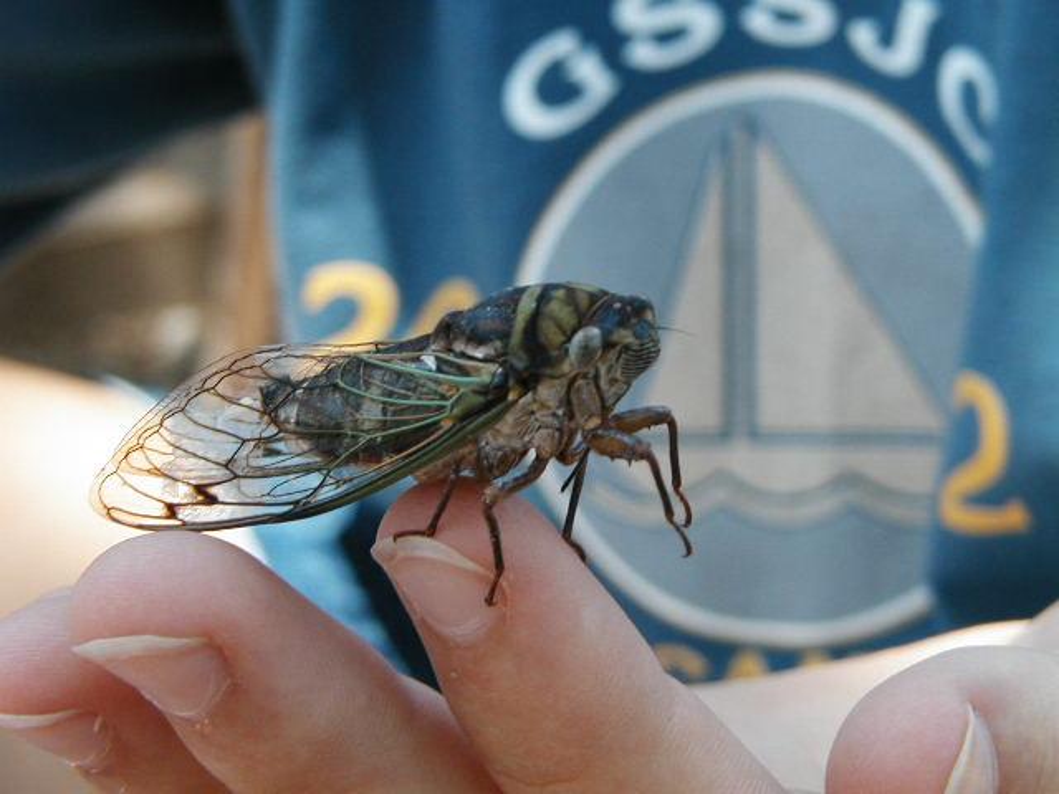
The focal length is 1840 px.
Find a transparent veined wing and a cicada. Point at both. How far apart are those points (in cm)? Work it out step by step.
Transparent veined wing: pixel (295, 434), depth ≈ 16.1 cm
Cicada: pixel (401, 417), depth ≈ 15.7 cm
Difference in the image plane ≈ 1.0 cm
Depth difference = 16.1 - 15.7 = 0.4 cm
Distance = √(difference in the image plane² + depth difference²) = √(1.0² + 0.4²) = 1.1 cm
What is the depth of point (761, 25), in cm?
21.6
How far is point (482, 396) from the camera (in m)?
0.15
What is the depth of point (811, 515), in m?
0.22
